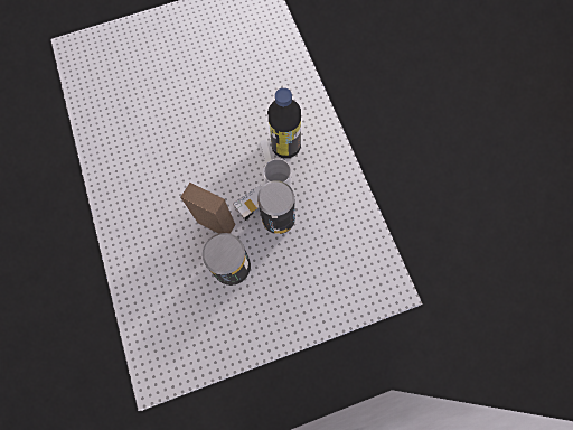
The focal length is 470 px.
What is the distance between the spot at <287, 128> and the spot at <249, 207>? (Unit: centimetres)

17.6 centimeters

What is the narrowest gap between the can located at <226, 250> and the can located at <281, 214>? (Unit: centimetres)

6.2 centimeters

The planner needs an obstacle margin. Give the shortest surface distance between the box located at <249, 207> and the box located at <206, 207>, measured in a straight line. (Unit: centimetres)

1.9 centimeters

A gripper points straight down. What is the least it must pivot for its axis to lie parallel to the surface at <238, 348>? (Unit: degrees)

90 deg

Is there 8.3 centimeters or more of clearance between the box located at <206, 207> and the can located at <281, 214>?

Nope

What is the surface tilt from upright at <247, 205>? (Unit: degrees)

89 deg

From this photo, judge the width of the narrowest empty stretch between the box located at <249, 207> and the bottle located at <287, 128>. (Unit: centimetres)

7.8 centimeters

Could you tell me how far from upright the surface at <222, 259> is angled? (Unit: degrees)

90 deg

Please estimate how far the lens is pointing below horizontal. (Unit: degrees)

71 deg

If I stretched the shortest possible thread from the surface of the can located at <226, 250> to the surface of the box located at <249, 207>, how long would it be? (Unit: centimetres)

5.8 centimeters

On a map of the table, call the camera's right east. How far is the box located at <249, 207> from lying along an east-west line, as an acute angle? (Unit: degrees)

37 deg

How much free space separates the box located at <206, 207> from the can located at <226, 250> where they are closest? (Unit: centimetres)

2.1 centimeters

